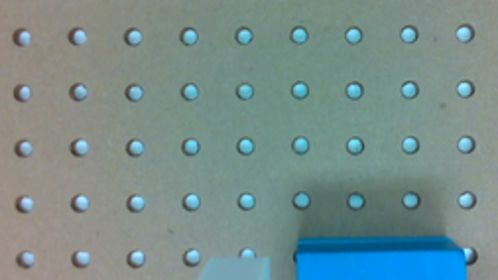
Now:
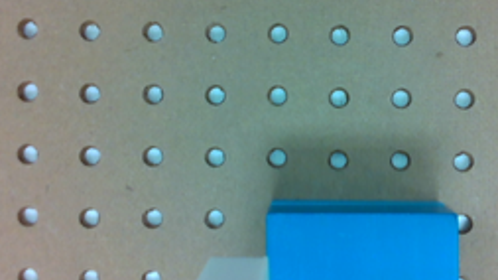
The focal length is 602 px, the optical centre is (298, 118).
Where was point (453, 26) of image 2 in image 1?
[454, 80]
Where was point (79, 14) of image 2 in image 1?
[125, 78]
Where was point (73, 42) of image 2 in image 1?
[120, 103]
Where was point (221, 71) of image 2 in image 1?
[250, 125]
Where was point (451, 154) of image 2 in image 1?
[456, 194]
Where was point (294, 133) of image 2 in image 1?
[316, 178]
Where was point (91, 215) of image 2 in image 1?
[137, 257]
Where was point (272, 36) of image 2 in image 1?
[294, 92]
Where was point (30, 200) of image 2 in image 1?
[82, 244]
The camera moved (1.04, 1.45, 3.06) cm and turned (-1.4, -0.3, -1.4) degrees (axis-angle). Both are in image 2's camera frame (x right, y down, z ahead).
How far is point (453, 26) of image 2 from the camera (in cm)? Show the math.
Same point in image 1: (454, 80)
Lens distortion: small
Without the rotation = (454, 80) rotated by (1.4, 0.3, 1.4) degrees = (459, 69)
Disparity in y = 69 − 26 = 43 px
Pixels from centre = 69 − 118 = -49 px
Depth = (focal length × move down − pixels from centre × move ahead) / disparity = (602 × 1.45 − (-49) × 3.06) / 43 = (872.9 − (-149.94)) / 43 = 1022.84 / 43 = 23.8 cm
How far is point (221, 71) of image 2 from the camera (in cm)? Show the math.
Same point in image 1: (250, 125)
Lens distortion: small
Without the rotation = (250, 125) rotated by (1.4, 0.3, 1.4) degrees = (253, 109)
Disparity in y = 109 − 71 = 38 px
Pixels from centre = 109 − 118 = -9 px
Depth = (focal length × move down − pixels from centre × move ahead) / disparity = (602 × 1.45 − (-9) × 3.06) / 38 = (872.9 − (-27.54)) / 38 = 900.44 / 38 = 23.7 cm
